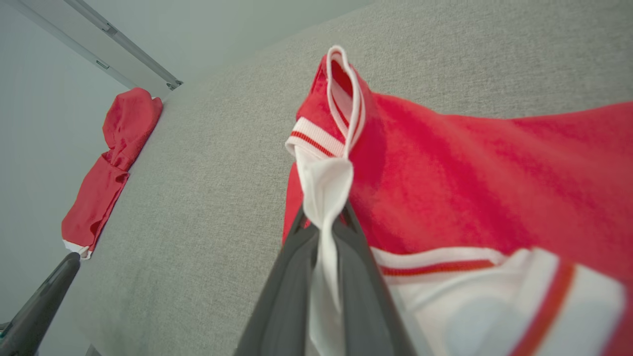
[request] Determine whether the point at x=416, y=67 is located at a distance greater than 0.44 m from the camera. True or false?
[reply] false
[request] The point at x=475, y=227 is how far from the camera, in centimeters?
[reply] Somewhere near 11.7 cm.
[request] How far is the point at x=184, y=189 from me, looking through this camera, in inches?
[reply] About 11.5 in from the camera.
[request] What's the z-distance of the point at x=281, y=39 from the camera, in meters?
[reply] 0.377 m from the camera.
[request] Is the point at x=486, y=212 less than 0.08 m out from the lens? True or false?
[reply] false
